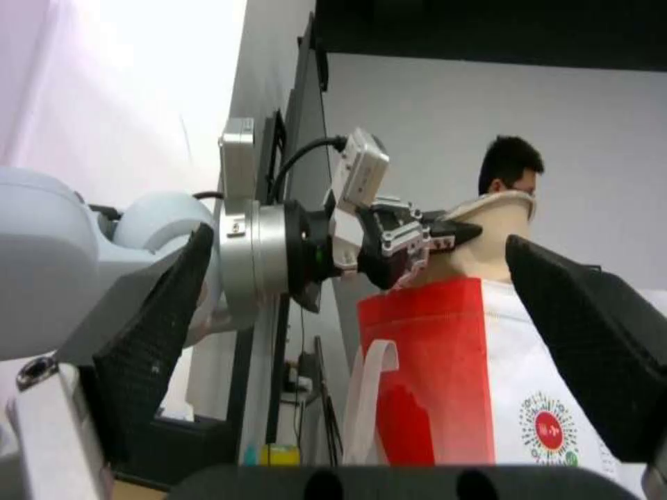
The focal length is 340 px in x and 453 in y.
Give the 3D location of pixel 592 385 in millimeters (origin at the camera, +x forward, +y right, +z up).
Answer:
(88, 68, -27)

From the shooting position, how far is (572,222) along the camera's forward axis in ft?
9.020

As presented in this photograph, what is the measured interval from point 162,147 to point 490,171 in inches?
42.53

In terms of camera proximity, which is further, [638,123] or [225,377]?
[638,123]

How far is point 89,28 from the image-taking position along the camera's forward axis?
1087 mm

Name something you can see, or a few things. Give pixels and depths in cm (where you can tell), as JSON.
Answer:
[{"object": "bowl", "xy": [497, 229]}, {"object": "bag", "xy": [445, 369], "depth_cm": 31.9}]

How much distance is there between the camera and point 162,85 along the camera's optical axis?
1.012 meters

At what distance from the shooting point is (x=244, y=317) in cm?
33.4

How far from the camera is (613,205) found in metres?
2.723

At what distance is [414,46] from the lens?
332.1 cm

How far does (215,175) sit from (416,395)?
2.559 ft

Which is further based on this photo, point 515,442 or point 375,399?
point 375,399

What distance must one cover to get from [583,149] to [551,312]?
3526 mm

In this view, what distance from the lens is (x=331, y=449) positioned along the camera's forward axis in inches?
95.57

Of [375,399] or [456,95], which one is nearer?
[375,399]

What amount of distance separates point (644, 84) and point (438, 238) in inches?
149.66

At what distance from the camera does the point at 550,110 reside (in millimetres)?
3001

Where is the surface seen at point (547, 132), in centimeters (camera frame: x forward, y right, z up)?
(295.9, 188.5, 78.2)
